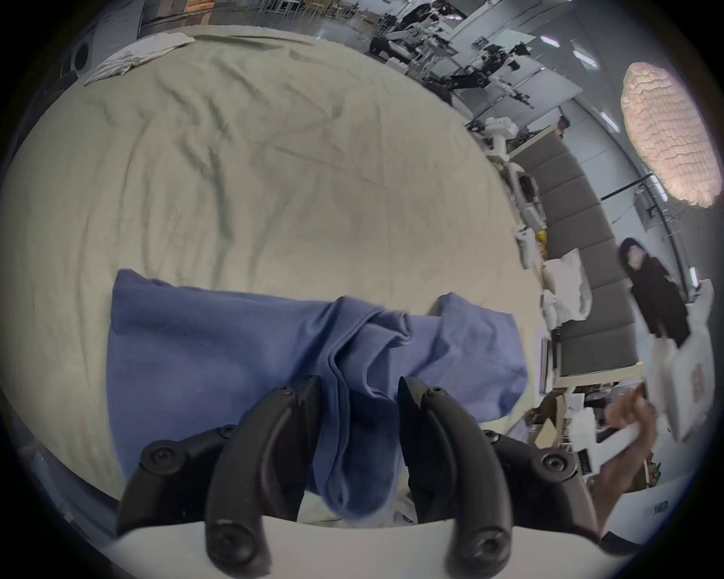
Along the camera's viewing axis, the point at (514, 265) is 0.43m out.
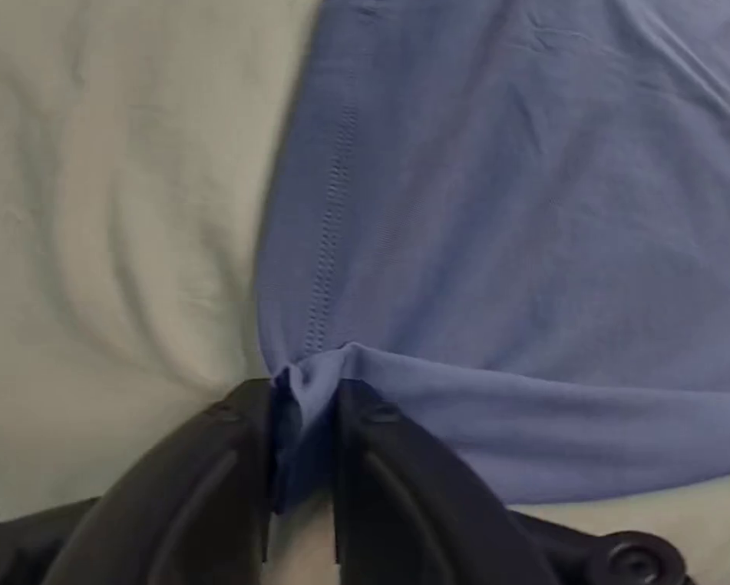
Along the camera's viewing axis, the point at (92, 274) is 0.11m out.
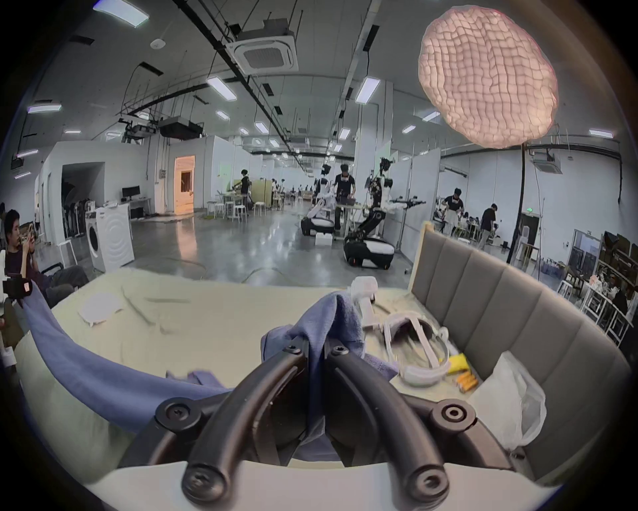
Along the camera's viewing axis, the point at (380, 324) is 0.64m out.
